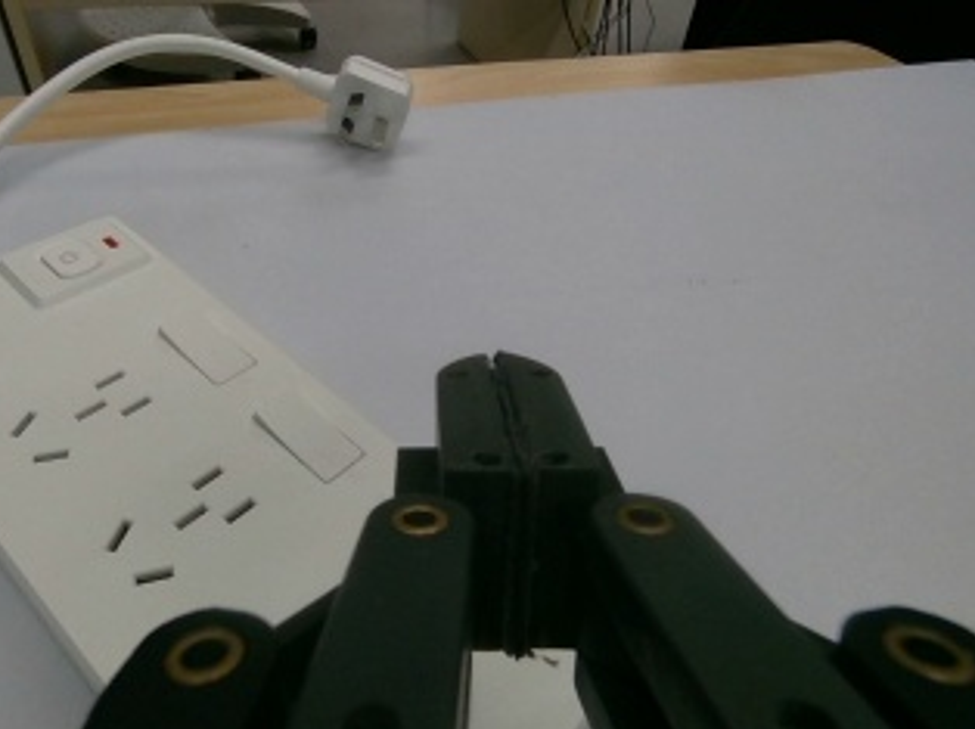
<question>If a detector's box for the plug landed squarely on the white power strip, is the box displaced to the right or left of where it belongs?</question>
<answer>left</answer>
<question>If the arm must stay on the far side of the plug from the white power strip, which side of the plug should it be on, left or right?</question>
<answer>right</answer>
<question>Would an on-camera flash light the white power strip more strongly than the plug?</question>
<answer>yes</answer>
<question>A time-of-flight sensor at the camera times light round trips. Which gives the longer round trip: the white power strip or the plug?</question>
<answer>the plug</answer>
